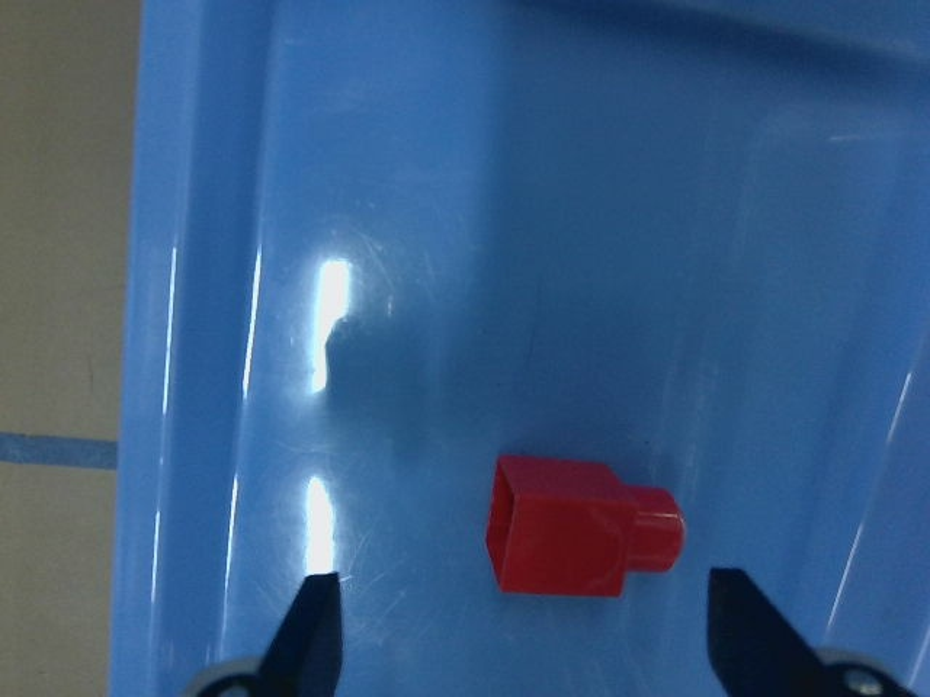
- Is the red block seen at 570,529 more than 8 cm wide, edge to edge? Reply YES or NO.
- NO
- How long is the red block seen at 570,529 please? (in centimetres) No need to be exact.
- around 6 cm
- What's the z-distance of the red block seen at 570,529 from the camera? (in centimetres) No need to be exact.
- around 21 cm
